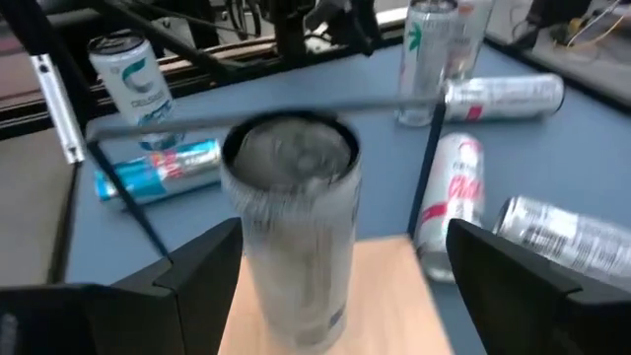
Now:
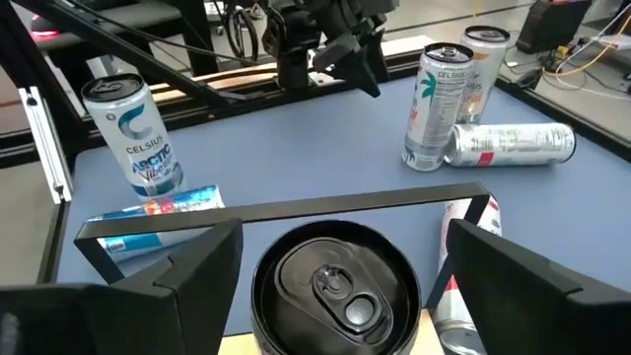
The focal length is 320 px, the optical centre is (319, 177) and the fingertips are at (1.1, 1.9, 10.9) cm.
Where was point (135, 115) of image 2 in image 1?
[137, 69]
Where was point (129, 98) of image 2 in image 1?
[131, 51]
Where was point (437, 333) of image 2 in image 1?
[418, 256]
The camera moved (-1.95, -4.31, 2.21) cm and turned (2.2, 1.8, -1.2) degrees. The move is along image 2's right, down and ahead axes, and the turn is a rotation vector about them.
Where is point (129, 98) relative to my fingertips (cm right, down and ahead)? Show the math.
Same point in image 1: (131, 51)
Lens distortion: small
Corrected for the turn = (131, 51) rotated by (-2.2, -1.8, 1.2) degrees = (123, 59)
Shift in y = 59 - 98 = -39 px
Pixels from centre = 59 - 177 = -118 px
Depth = (focal length × move down - pixels from centre × move ahead) / shift = (320 × (-4.31) - (-118) × 2.21) / (-39) = (-1379.2 - (-260.78)) / (-39) = -1118.42 / (-39) = 28.7 cm
Right of the camera ≈ -17.2 cm
Down from the camera ≈ -7.2 cm
From the fingertips = (right, down, depth) - fingertips = (-17.2, -7.2, 28.7) - (1.1, 1.9, 10.9) = (-18.3, -9.1, 17.8) cm
Between the fingers? no
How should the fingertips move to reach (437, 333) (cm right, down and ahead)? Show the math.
Same point in image 1: (418, 256)
Lens distortion: small
Corrected for the turn = (418, 256) rotated by (-2.2, -1.8, 1.2) degrees = (406, 270)
Shift in y = 270 - 333 = -63 px
Pixels from centre = 270 - 177 = 93 px
Depth = (focal length × move down - pixels from centre × move ahead) / shift = (320 × (-4.31) - 93 × 2.21) / (-63) = (-1379.2 - 205.53) / (-63) = -1584.73 / (-63) = 25.2 cm
Right of the camera ≈ 9.4 cm
Down from the camera ≈ 12.4 cm
From the fingertips = (right, down, depth) - fingertips = (9.4, 12.4, 25.2) - (1.1, 1.9, 10.9) = (8.3, 10.5, 14.3) cm
Between the fingers? no
